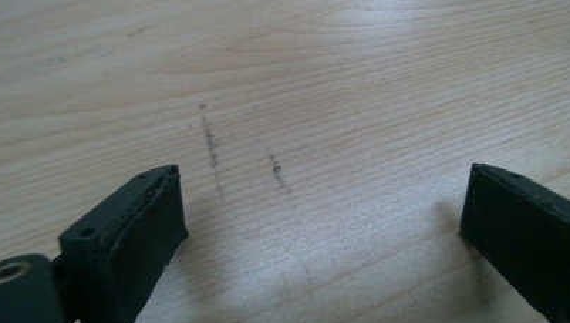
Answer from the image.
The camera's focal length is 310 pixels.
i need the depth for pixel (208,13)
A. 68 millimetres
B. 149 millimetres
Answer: B. 149 millimetres
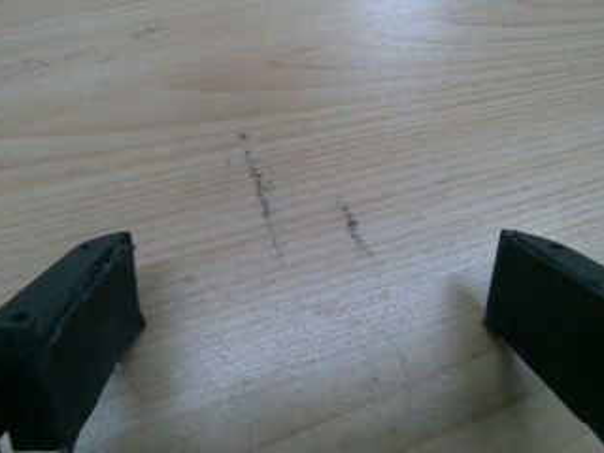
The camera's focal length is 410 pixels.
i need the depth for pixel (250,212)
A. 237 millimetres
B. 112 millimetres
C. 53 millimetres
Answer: B. 112 millimetres
